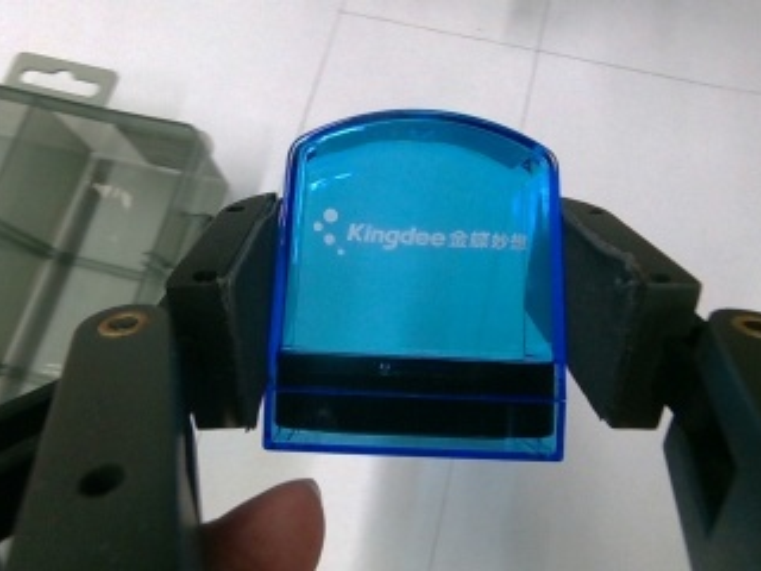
Edge to edge, the translucent blue block spans 5 centimeters.
The range from the camera to the translucent blue block is 8 centimeters.
